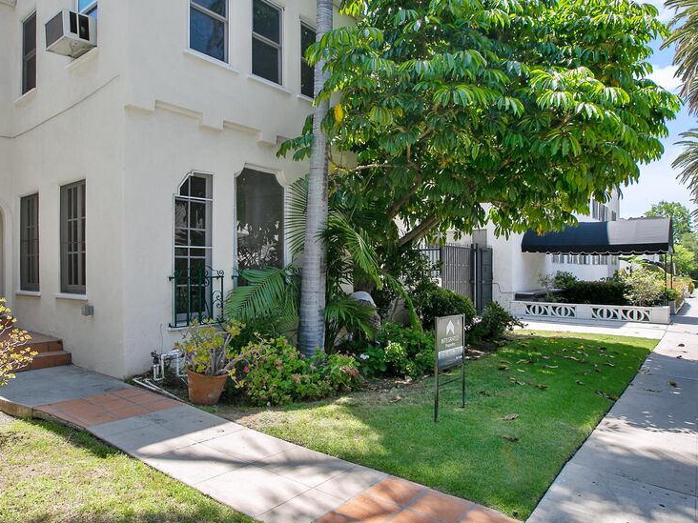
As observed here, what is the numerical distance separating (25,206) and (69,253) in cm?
222

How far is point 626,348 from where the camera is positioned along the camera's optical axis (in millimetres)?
11614

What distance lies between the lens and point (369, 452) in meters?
4.79

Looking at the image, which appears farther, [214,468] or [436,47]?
[436,47]

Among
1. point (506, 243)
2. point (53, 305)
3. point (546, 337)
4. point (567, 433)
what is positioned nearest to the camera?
point (567, 433)

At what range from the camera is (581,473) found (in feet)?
14.7

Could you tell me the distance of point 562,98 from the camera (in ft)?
21.6

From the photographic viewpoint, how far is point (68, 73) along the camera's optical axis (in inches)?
334

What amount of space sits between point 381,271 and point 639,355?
6.14m

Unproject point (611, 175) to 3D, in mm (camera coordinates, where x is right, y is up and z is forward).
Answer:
(4181, 1367, 8250)

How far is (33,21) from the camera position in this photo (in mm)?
9769

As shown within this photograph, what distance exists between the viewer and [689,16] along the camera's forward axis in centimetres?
1975

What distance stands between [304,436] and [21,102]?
9.05m

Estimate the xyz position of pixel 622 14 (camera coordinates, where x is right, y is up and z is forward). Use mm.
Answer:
(4065, 3687, 7755)

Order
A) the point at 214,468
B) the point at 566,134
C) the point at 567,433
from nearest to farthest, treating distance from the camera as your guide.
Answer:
1. the point at 214,468
2. the point at 567,433
3. the point at 566,134

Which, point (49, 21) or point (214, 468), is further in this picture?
point (49, 21)

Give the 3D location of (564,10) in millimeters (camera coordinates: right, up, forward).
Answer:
(3502, 4102, 8456)

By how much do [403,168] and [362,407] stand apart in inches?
164

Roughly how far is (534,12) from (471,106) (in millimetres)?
2679

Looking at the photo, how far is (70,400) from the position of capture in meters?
6.16

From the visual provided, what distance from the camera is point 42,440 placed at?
495cm

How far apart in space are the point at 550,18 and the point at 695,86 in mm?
21951

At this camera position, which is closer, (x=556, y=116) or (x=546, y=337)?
(x=556, y=116)
